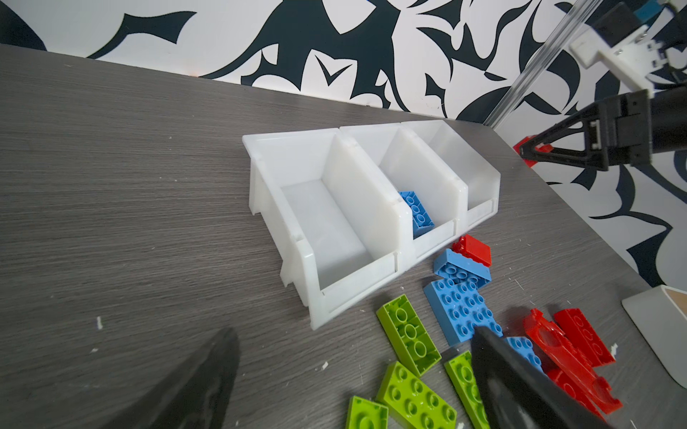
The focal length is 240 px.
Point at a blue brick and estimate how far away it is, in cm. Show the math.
Pixel: (454, 267)
Endpoints: (436, 258), (488, 283)
Apparent size = √((488 - 436)² + (283 - 258)²) = 58 px
True size ≈ 7.3 cm
Distance from the camera = focal length × true size / apparent size = 240 × 7.3 / 58 = 30.2 cm
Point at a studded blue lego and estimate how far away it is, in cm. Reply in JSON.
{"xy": [456, 301], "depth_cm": 28.4}
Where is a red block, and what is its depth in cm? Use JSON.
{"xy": [571, 319], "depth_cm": 33.0}
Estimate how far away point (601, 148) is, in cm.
24.1
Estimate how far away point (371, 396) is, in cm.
21.2
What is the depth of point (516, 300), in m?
0.35
